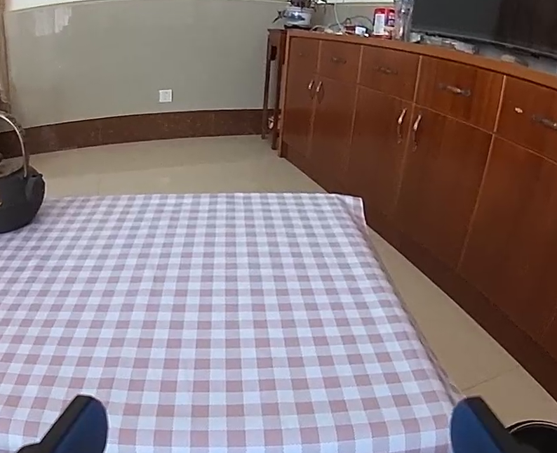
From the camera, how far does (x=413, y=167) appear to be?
4.749ft

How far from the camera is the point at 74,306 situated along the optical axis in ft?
1.460

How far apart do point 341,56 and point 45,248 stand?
5.259 feet

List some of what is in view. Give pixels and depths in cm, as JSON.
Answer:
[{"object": "black teapot", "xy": [4, 201], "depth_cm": 55.9}, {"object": "long wooden sideboard", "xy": [532, 166], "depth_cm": 96.8}, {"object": "checked tablecloth", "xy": [145, 306], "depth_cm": 45.3}]

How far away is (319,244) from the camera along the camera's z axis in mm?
607

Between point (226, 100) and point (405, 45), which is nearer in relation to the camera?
point (405, 45)

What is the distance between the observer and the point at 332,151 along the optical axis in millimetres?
1996

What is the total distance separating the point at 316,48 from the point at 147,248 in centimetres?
174.8

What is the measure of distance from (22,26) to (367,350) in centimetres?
282.6

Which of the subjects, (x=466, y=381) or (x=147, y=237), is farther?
(x=466, y=381)

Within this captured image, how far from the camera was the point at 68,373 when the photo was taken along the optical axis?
0.349 m

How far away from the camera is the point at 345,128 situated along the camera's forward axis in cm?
185.9

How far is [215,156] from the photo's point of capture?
2533 millimetres

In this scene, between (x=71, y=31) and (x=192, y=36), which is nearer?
(x=71, y=31)

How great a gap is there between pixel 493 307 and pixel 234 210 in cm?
86.5

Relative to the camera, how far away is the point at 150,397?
33.7 cm

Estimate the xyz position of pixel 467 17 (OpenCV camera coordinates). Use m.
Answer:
(0.731, -0.840, 1.426)

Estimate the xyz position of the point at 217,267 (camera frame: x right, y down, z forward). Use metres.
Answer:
(-0.077, 0.051, 0.536)
